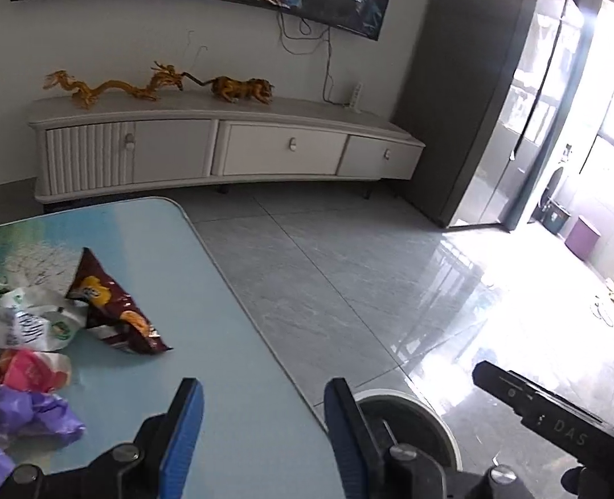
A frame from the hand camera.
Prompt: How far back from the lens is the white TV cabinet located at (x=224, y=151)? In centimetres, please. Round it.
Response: Roughly 122 cm from the viewpoint.

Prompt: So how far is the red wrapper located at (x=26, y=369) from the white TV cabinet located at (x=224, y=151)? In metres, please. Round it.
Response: About 1.14 m apart.

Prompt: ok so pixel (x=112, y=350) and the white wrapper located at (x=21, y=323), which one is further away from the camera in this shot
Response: The more distant is pixel (x=112, y=350).

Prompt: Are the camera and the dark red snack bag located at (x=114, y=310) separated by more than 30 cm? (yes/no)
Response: No

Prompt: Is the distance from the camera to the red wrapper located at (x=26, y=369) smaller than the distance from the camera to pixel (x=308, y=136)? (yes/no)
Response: Yes

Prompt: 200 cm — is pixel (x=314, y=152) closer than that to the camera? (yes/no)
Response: Yes

